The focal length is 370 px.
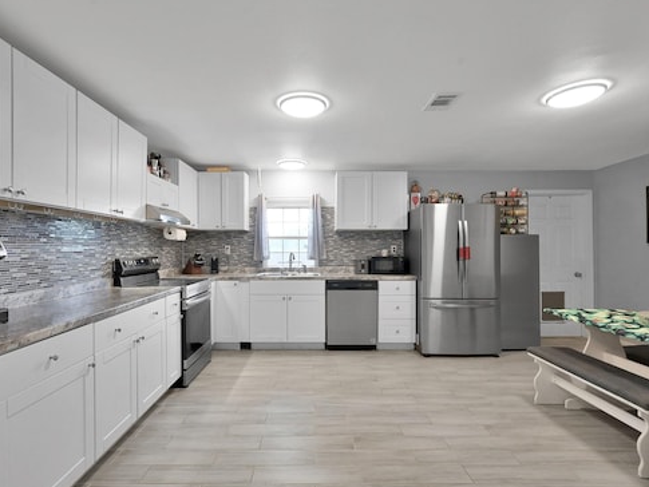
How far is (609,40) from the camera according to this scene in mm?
2109

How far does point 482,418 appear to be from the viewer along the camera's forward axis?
2.77 meters

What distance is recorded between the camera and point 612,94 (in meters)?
2.84

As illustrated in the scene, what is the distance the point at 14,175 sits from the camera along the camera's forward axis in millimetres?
1781

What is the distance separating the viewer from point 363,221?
500 centimetres

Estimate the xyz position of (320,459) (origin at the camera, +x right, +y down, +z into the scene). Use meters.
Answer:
(-0.03, 1.29, 2.17)

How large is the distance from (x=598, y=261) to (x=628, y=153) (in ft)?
5.19

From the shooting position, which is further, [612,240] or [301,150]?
[612,240]

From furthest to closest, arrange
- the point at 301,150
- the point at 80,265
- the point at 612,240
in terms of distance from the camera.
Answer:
the point at 612,240, the point at 301,150, the point at 80,265

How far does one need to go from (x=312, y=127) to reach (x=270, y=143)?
2.14 feet

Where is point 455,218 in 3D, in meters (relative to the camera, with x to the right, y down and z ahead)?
(1.55, -0.29, 4.47)

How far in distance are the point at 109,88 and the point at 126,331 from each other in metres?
1.70

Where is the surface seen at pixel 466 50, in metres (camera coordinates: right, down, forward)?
(0.81, -1.11, 2.17)

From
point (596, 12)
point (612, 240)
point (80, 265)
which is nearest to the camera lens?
point (596, 12)

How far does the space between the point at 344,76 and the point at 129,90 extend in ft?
5.04

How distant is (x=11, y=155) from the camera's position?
69.5 inches

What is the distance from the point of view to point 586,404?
116 inches

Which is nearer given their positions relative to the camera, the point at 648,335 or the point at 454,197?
the point at 648,335

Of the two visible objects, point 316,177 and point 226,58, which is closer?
point 226,58

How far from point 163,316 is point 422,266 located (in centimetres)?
298

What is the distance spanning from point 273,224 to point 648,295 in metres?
4.80

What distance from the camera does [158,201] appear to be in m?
3.63

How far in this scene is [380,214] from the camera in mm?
5015
